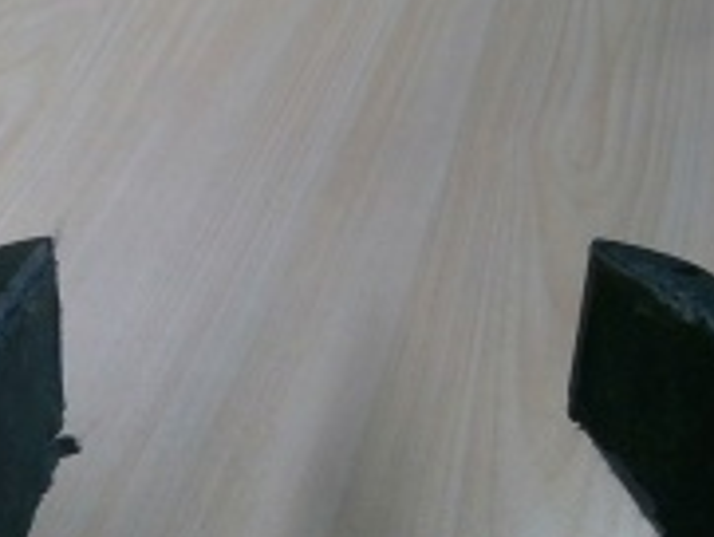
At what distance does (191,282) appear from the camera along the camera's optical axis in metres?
0.20

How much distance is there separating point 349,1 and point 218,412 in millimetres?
161

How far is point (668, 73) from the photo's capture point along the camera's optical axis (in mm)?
275

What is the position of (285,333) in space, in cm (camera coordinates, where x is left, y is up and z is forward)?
(1.7, -1.5, 19.6)

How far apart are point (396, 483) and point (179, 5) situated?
175mm

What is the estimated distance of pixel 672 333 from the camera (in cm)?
8.9

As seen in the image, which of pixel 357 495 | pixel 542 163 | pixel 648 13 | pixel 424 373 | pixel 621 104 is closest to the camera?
pixel 357 495

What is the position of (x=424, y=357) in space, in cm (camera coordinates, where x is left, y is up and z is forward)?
(-1.4, -2.0, 19.6)

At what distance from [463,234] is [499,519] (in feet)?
0.25

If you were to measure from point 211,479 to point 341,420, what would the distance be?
0.03m

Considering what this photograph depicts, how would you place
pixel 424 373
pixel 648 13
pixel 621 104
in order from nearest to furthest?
pixel 424 373, pixel 621 104, pixel 648 13

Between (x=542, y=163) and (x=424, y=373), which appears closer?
(x=424, y=373)

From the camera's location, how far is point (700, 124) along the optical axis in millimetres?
260

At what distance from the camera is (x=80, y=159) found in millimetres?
224

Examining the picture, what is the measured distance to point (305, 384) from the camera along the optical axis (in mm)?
188

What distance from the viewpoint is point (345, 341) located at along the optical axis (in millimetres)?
196

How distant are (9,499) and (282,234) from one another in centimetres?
13.7

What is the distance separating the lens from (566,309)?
0.21 m

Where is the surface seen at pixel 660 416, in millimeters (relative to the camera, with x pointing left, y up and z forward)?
(-30, -15, 91)

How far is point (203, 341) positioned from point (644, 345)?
0.385 feet

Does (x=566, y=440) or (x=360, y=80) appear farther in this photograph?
(x=360, y=80)

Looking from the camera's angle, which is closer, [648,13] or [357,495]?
[357,495]

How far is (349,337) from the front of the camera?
7.75 inches
